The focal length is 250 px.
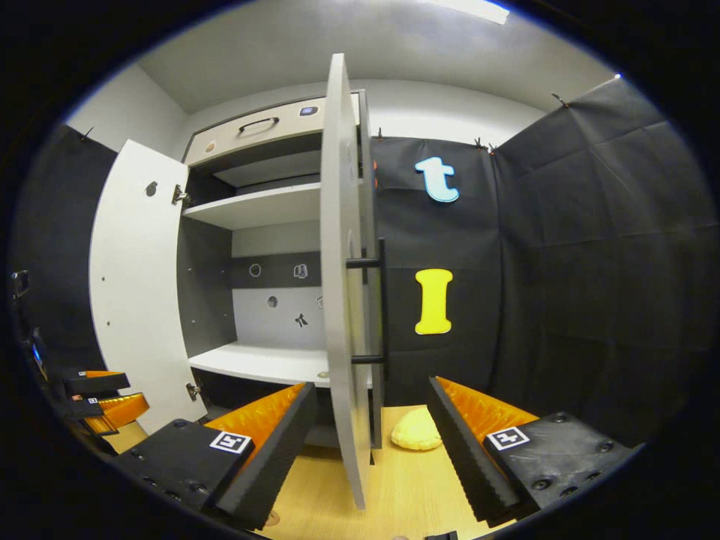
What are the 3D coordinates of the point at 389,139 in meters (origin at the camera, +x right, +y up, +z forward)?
(0.144, 0.750, 1.039)

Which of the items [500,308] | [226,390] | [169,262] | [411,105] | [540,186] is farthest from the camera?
[411,105]

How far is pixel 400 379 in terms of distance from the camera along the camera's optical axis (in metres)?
0.925

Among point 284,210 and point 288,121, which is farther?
point 284,210

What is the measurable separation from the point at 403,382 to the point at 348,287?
3.034ft

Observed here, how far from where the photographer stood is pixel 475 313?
0.919m

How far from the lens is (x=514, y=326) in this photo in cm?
83.6

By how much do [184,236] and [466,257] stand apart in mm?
1020

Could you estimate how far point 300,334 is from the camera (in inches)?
27.12

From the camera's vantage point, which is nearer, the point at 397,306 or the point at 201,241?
the point at 201,241

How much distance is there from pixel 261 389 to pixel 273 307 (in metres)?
0.341

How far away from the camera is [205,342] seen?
1.837ft

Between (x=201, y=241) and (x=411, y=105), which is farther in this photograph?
(x=411, y=105)

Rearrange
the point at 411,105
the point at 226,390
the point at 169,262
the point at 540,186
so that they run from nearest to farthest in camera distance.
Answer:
1. the point at 169,262
2. the point at 226,390
3. the point at 540,186
4. the point at 411,105

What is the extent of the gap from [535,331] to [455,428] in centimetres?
92.5

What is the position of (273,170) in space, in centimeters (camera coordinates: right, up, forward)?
(-27.8, 36.0, 67.2)

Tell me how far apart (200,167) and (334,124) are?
593mm

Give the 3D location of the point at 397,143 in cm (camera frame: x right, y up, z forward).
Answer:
(18.2, 71.3, 103.1)

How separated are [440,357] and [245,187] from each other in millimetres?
1094

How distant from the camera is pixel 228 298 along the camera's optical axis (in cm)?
70.7

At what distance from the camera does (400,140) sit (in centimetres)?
103.3

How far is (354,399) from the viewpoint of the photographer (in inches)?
7.07

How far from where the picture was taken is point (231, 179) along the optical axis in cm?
67.8
